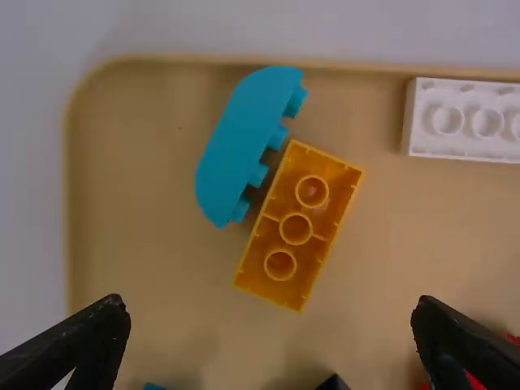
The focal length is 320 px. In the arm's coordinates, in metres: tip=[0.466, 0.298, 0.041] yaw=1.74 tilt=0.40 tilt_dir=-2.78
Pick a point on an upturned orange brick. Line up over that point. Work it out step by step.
Upturned orange brick: at (297, 227)
Spot straight below the gripper: (275, 275)
Offset right in the image ≈ 0.008 m
Offset up in the image ≈ 0.020 m
Image right, in the arm's axes = (cos(yaw), sin(yaw)) = (cos(1.74), sin(1.74)) = (-0.168, 0.986)
Image up, in the arm's axes = (-sin(yaw), cos(yaw)) = (-0.986, -0.168)
Move = offset right · image right + offset up · image up = 0.008 · (-0.168, 0.986) + 0.020 · (-0.986, -0.168) = (-0.021, 0.005) m
Target = tip + move = (0.466, 0.298) + (-0.021, 0.005) = (0.445, 0.303) m
Distance to move = √((-0.021)² + 0.005²) = 0.022 m
Lined up before the move (within 0.02 m)? 0.022 ≥ 0.02, so no
